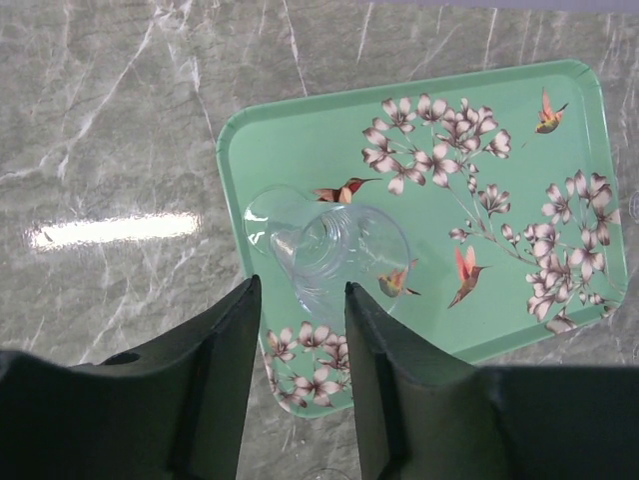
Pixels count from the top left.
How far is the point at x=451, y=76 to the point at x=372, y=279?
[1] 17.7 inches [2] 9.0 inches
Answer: [2] 9.0 inches
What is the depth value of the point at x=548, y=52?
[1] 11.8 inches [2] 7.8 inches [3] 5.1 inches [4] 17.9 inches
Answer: [4] 17.9 inches
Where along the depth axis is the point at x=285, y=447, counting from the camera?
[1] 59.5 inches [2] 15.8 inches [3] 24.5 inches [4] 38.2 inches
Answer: [2] 15.8 inches
